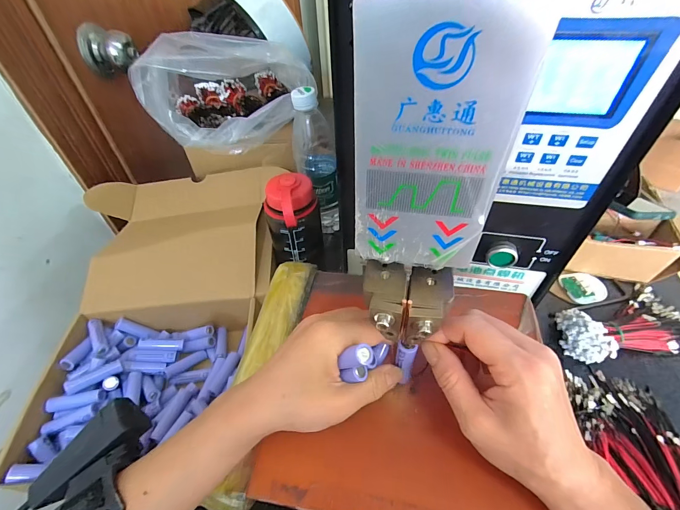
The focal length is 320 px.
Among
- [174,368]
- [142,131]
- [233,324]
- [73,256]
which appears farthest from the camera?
[142,131]

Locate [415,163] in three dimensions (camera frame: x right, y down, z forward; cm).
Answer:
(3.5, -4.2, 14.9)

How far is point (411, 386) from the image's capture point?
0.260m

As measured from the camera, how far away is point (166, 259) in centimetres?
51.2

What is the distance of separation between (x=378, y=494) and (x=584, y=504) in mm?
115

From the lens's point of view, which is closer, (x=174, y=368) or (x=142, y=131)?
(x=174, y=368)

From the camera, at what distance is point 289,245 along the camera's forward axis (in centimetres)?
40.1

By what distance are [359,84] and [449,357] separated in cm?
17.4

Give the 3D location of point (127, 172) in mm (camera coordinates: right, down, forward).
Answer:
(-390, -152, 596)

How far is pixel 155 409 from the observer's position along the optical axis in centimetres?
35.0

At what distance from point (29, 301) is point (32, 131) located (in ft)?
0.789

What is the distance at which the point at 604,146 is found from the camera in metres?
0.243

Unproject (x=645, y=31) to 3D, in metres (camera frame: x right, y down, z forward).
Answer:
(0.183, -0.133, 0.194)

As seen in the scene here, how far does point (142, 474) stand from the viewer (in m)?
0.199

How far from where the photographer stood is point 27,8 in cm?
42.0

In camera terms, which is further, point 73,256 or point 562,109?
point 73,256

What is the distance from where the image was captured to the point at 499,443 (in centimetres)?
18.5

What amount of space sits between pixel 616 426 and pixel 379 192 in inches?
15.22

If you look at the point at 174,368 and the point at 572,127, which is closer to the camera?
the point at 572,127

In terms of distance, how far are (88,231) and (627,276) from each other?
85.2 centimetres

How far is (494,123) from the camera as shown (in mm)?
130

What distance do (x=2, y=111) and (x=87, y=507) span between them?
0.495m

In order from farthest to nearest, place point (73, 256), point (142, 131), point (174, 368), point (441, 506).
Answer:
point (142, 131) > point (73, 256) > point (174, 368) > point (441, 506)
